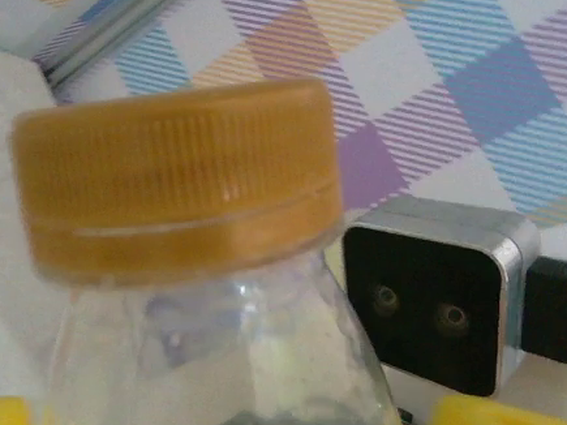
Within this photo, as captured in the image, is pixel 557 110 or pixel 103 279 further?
pixel 557 110

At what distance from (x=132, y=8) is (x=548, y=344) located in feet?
2.212

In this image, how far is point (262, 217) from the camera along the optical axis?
0.238ft

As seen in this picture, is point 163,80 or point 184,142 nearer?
point 184,142

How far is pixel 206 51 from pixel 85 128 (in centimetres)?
64.5

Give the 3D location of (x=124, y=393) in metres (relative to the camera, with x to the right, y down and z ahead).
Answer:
(-0.025, 0.028, 0.076)

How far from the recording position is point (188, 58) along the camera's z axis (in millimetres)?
684

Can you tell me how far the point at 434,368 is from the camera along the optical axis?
0.139m

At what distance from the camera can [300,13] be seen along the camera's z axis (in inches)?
25.37

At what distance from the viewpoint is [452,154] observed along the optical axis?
0.609m

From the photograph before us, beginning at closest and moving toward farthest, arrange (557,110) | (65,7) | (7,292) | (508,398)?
(508,398), (7,292), (557,110), (65,7)

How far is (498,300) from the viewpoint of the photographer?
0.397ft

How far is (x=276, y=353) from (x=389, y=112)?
57.8 centimetres

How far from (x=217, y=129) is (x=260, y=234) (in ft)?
0.051

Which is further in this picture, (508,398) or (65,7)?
(65,7)

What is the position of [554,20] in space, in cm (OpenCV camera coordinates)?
(28.5, -20.3, 57.9)

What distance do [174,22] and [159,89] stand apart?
0.090 metres

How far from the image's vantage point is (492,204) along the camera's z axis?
1.972ft

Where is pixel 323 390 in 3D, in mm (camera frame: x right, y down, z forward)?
(6, 28, 82)

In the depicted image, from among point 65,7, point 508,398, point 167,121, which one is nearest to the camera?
point 167,121

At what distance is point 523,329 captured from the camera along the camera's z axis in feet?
0.419

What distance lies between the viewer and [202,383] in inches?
2.93
